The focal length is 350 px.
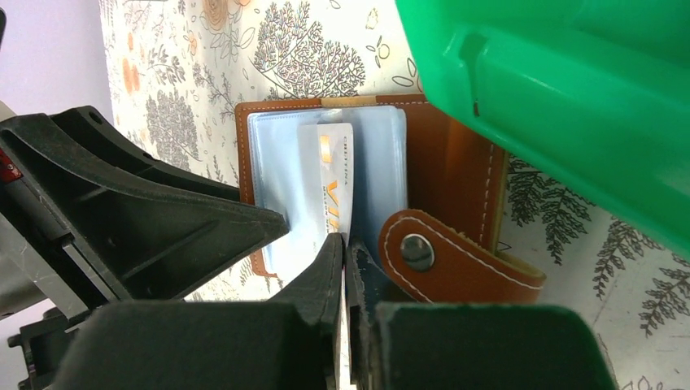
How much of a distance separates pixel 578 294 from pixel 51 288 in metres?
0.199

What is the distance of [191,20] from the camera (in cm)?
25.9

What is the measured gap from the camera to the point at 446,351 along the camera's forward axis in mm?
31

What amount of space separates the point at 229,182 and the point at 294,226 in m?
0.103

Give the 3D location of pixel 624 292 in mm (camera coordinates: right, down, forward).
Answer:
(72, 24, 91)

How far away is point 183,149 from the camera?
32.3 centimetres

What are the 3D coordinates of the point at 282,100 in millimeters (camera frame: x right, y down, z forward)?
(-32, -49, 173)

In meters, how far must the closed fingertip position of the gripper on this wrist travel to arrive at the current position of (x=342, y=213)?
0.013

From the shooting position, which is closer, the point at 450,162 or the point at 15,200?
the point at 450,162

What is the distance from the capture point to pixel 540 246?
105 millimetres

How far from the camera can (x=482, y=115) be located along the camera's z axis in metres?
0.074

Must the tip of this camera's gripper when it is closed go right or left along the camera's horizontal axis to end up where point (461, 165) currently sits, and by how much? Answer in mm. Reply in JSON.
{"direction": "right", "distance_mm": 38}

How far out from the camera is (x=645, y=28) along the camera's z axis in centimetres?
7.7

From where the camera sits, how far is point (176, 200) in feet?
0.530

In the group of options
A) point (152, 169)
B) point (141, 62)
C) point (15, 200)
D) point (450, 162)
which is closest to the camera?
point (450, 162)

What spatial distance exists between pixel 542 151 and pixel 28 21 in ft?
2.126

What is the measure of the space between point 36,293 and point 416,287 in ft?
0.583

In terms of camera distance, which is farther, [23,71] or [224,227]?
[23,71]

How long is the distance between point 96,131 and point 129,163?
2.1 centimetres

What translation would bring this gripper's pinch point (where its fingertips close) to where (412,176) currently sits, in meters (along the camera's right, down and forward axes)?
(0.025, -0.027, -0.017)

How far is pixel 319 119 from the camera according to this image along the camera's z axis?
0.507 feet

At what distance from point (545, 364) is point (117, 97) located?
1.956 ft

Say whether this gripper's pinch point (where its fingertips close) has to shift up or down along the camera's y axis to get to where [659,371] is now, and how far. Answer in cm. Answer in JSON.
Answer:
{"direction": "down", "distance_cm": 2.6}

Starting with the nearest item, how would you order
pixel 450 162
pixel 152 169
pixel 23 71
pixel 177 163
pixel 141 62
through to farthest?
pixel 450 162 < pixel 152 169 < pixel 177 163 < pixel 141 62 < pixel 23 71

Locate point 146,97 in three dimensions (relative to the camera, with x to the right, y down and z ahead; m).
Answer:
(-0.223, -0.112, 0.385)

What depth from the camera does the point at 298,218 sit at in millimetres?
180

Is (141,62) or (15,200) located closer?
(15,200)
